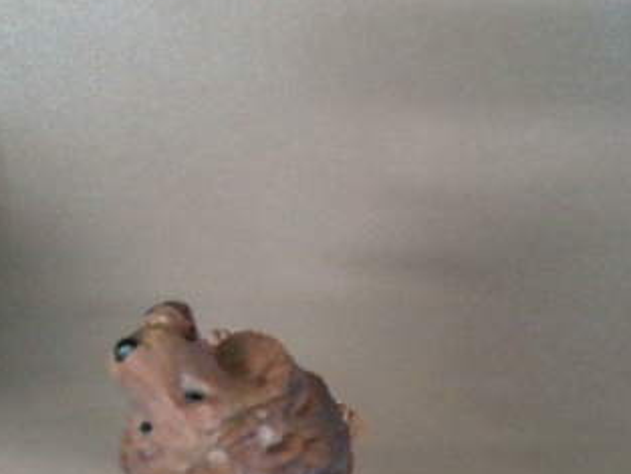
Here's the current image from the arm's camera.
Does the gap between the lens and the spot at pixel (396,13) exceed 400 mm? No
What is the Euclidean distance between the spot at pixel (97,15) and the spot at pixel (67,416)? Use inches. ~5.7 in
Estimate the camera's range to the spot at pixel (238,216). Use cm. Approximately 26.8 cm.
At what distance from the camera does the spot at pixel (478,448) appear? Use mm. Around 289 mm.
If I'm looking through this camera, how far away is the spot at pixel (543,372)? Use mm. 280 mm or so.
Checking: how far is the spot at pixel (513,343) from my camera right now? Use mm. Looks like 277 mm.
